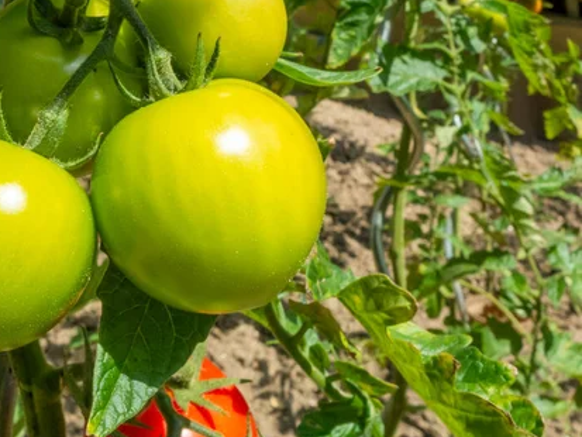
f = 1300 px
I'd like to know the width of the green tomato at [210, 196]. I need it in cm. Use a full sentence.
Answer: The span of the green tomato at [210, 196] from edge to edge is 6.6 centimetres.
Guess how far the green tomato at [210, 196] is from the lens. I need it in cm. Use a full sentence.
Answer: The green tomato at [210, 196] appears at a camera distance of 36.3 centimetres.
